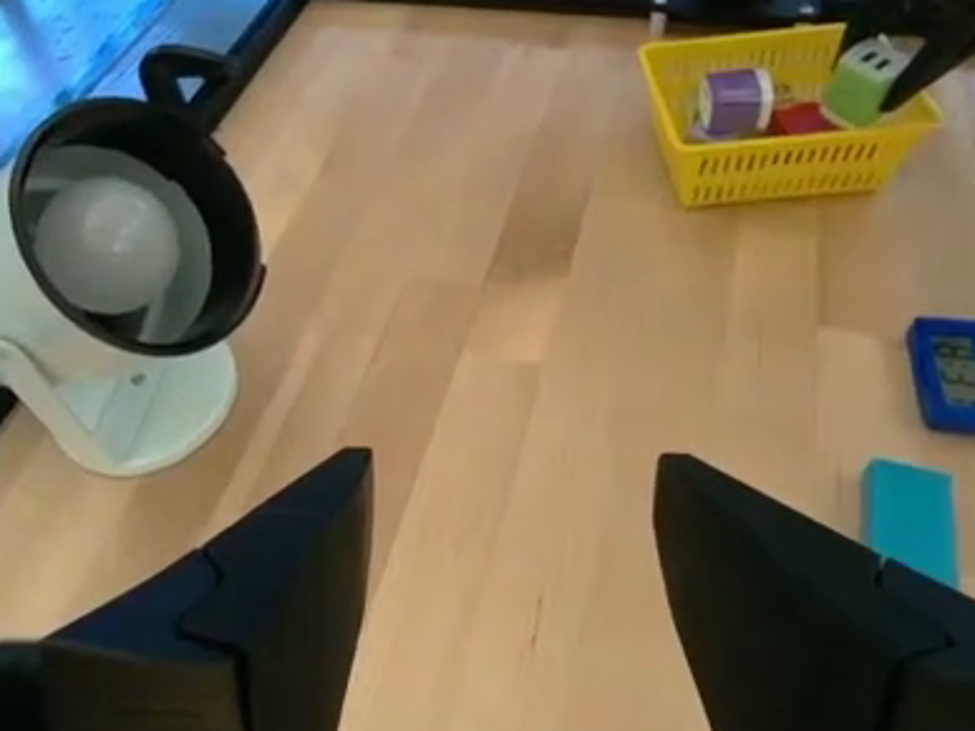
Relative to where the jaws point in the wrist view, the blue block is 0.131 m down.
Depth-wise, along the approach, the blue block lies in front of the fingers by 0.225 m.
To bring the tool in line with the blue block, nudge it right.
